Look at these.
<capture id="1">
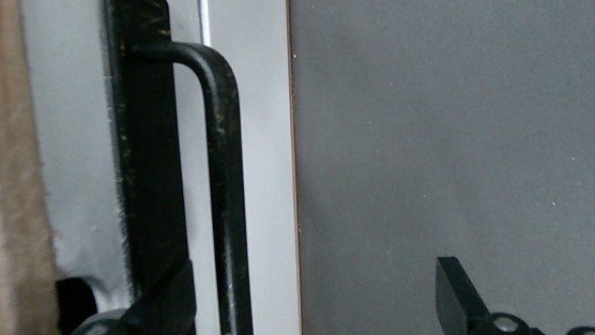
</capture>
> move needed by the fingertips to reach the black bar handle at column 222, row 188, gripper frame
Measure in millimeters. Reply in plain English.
About 29 millimeters left, 45 millimeters up and 26 millimeters back.
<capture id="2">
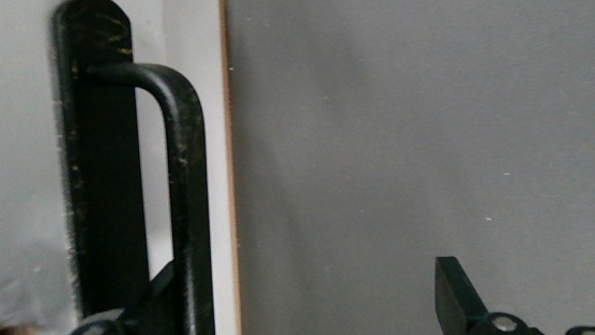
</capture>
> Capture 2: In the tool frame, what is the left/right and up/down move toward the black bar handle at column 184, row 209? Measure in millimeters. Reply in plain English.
I'd say 36 millimeters left and 42 millimeters up.
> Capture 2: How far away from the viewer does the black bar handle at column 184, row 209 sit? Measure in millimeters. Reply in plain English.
Its depth is about 121 millimeters.
